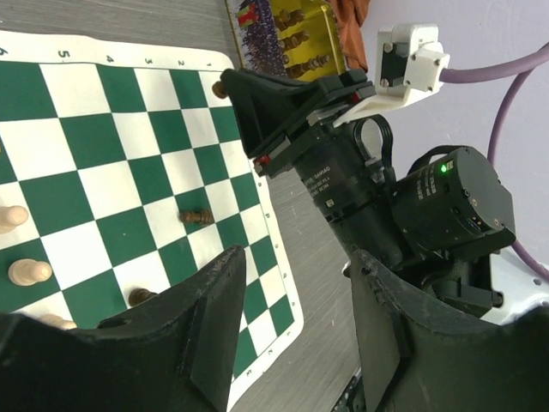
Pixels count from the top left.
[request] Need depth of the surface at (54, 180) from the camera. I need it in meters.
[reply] 0.257 meters
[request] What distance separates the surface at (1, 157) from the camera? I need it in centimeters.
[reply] 23.6 centimeters
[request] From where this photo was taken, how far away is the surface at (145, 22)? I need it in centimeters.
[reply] 33.4 centimeters
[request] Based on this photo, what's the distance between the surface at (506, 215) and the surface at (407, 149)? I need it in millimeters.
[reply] 570 millimeters
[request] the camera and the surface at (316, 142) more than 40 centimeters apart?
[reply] No
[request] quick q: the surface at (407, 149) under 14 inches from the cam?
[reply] No
